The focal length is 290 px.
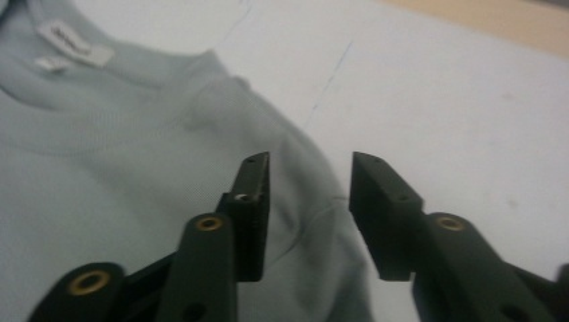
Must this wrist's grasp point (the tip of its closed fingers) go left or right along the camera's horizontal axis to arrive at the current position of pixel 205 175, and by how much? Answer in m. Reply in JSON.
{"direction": "left", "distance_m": 0.040}

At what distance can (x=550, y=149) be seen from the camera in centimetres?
14.4

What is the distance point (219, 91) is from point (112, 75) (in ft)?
0.216

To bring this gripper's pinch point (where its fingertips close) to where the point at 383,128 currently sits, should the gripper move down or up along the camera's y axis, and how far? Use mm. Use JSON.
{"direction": "up", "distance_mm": 23}

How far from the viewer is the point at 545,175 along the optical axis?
137mm

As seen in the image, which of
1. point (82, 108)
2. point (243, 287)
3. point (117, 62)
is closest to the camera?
point (243, 287)

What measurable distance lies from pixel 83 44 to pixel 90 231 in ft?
0.420

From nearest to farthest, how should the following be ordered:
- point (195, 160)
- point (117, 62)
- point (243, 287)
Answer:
point (243, 287), point (195, 160), point (117, 62)

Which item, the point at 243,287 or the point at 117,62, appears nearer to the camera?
the point at 243,287

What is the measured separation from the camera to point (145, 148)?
125 mm

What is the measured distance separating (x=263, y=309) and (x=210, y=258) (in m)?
0.044

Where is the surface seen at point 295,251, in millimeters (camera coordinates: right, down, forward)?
(4, 31, 98)

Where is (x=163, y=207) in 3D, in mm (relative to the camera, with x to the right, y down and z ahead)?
(-44, 17, 106)

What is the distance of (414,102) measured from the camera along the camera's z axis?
0.515ft

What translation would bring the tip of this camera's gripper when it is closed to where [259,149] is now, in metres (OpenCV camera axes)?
(-0.020, -0.011, 0.015)

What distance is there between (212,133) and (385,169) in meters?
0.079

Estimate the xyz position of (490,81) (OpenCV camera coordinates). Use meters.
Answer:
(0.118, -0.045, 0.165)

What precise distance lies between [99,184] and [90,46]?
106mm

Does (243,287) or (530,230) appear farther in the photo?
(530,230)

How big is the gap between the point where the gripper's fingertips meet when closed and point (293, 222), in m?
0.018

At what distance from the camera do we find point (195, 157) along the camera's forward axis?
12.3cm

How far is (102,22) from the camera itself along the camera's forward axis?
187 millimetres

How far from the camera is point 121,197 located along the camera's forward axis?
0.109 metres

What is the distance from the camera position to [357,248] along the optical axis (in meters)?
0.098

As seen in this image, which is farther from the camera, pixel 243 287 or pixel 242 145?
pixel 242 145

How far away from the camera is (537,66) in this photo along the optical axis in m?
0.171
